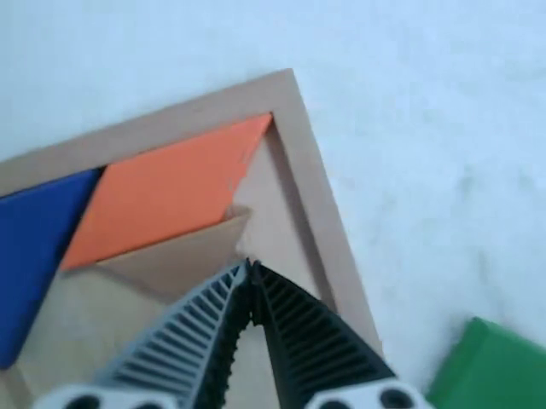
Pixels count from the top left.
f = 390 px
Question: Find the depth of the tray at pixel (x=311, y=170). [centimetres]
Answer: 12.7 centimeters

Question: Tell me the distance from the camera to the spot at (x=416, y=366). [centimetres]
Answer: 14.4 centimeters

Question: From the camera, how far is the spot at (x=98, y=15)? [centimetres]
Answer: 11.7 centimeters

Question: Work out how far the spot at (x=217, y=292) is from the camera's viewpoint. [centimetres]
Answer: 11.2 centimeters

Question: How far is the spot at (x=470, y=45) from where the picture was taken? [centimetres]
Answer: 12.3 centimeters

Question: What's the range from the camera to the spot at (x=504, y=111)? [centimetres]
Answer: 12.5 centimeters

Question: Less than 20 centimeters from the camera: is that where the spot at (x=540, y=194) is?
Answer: yes

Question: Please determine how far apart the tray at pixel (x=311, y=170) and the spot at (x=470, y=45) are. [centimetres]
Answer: 6.3 centimeters

